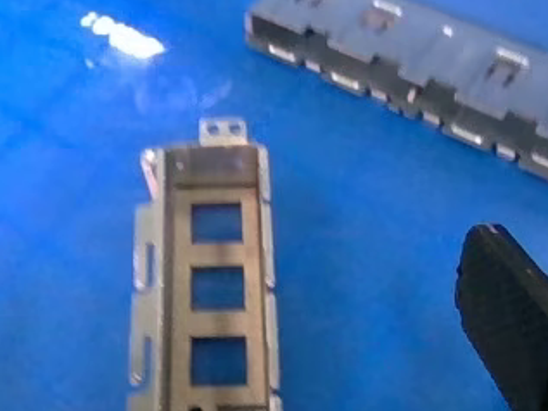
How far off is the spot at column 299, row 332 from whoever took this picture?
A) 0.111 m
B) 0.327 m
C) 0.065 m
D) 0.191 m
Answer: D)
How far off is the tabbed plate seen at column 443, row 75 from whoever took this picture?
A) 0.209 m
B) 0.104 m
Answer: A)
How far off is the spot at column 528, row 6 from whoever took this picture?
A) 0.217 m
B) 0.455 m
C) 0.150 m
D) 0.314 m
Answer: A)
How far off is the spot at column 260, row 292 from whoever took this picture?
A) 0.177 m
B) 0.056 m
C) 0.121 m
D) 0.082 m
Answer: A)
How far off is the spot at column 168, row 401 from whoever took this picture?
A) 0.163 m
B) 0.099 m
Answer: A)
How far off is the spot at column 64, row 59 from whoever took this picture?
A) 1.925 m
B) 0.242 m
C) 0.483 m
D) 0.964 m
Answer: B)
